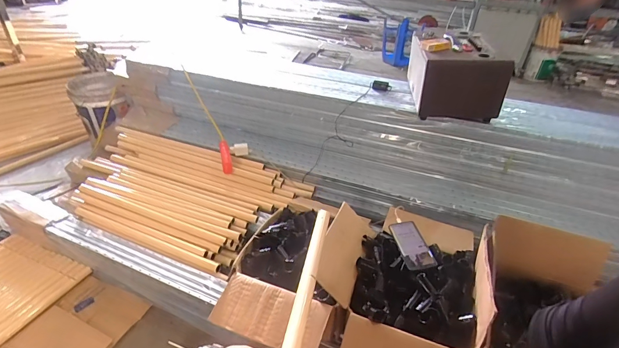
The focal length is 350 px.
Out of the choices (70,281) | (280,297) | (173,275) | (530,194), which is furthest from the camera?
(530,194)

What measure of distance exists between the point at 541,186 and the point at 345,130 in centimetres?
73.6

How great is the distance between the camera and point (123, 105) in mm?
1687

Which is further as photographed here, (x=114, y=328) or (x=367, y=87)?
(x=367, y=87)

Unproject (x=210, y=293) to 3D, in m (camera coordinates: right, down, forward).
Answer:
(-0.278, 0.337, 0.981)

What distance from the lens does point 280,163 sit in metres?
1.392

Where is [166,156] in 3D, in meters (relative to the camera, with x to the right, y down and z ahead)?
(-0.593, -0.071, 1.447)

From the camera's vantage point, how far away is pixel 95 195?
1201 mm

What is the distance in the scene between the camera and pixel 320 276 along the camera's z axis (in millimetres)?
820

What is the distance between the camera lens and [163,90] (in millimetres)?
1596

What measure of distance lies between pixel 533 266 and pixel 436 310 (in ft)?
1.129

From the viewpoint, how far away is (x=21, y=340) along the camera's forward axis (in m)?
0.970

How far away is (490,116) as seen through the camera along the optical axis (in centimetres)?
120.3

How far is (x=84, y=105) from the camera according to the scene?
5.428 feet

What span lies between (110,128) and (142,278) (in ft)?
2.864

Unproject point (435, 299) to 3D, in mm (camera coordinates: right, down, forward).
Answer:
(291, 290, 805)

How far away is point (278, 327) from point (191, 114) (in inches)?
45.88

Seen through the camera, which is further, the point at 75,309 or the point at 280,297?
the point at 75,309

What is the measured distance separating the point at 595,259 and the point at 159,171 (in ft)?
4.707

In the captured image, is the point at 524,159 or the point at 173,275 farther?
the point at 524,159

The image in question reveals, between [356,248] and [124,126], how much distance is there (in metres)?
1.220

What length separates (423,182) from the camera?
4.384 ft

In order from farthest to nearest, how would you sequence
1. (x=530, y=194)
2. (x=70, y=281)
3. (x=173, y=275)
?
(x=530, y=194) → (x=70, y=281) → (x=173, y=275)
